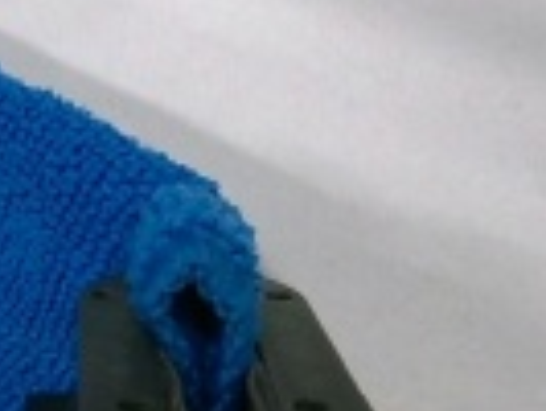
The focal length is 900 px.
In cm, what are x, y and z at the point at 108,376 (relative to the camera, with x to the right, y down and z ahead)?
(-1.5, 1.5, 7.8)

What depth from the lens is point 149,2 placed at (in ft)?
0.49

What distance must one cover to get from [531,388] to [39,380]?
0.06m

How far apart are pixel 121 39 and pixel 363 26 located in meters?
0.04

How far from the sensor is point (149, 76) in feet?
0.47

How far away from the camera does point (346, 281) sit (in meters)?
0.12

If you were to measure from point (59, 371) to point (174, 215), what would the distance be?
0.071 feet

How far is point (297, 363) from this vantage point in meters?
0.08

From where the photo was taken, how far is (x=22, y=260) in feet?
0.34

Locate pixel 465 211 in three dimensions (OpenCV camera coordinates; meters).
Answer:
(0.024, 0.001, 0.122)

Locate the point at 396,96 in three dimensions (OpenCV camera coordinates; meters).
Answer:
(0.016, -0.015, 0.132)

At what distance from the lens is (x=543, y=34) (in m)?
0.13

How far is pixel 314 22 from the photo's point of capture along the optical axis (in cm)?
14.2

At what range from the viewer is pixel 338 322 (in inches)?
4.63

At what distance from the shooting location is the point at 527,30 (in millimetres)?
134
